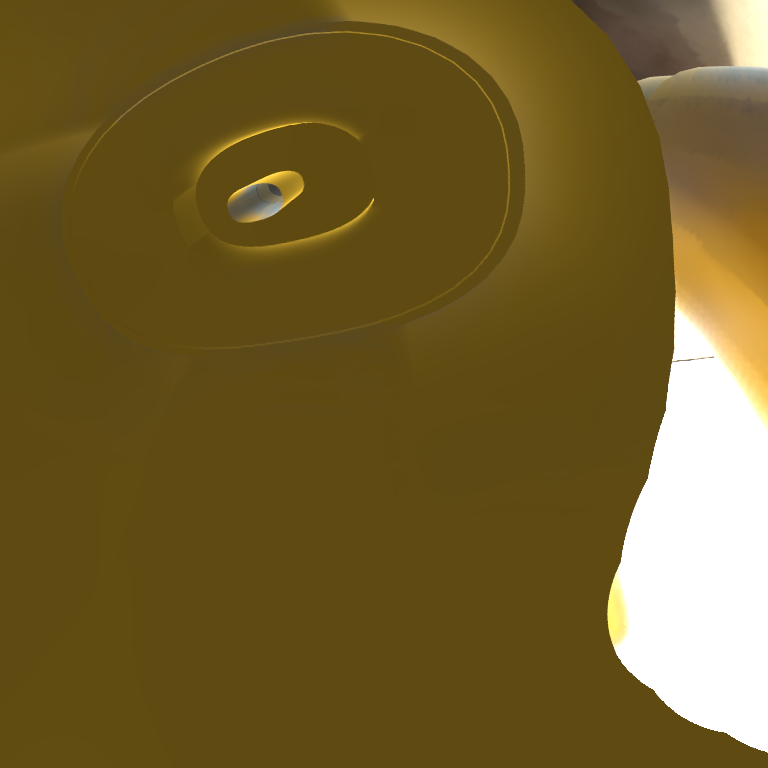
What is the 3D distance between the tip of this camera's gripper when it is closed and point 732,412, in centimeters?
183.0

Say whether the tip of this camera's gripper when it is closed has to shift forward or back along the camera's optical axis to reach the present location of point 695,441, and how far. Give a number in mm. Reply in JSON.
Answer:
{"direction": "forward", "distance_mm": 1187}

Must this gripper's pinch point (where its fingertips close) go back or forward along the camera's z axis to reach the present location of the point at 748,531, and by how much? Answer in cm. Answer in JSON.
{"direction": "forward", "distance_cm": 71.0}

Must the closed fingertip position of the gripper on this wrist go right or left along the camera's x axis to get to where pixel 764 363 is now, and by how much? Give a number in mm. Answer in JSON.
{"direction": "right", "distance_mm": 22}

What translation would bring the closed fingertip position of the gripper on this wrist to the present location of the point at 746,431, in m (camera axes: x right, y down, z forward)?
(1.583, 0.233, 0.798)

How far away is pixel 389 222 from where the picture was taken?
3.7 centimetres

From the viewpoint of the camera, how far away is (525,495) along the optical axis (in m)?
0.020

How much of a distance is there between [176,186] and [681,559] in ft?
7.917

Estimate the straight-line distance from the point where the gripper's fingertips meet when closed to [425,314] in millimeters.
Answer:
119

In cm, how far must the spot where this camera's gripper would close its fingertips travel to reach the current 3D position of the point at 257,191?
11.6

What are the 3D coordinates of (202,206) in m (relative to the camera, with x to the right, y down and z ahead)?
(-0.027, -0.026, 0.043)

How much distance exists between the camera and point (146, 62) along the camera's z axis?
16 millimetres

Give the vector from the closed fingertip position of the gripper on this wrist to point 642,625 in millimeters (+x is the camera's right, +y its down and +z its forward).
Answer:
(1649, 1568, 1298)

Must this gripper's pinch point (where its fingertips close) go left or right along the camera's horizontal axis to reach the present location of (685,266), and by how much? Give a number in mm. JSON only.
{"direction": "right", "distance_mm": 22}

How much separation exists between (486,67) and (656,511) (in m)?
2.543

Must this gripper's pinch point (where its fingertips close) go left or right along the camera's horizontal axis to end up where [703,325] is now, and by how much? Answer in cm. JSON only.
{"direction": "right", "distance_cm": 2.4}

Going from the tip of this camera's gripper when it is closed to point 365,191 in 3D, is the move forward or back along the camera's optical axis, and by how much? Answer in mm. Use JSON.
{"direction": "back", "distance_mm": 114}

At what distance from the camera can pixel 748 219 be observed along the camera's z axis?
0.012m

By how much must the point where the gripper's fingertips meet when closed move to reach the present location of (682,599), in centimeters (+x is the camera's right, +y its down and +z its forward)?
(172.2, 127.0, 109.2)

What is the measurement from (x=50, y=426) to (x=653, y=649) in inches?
106.98
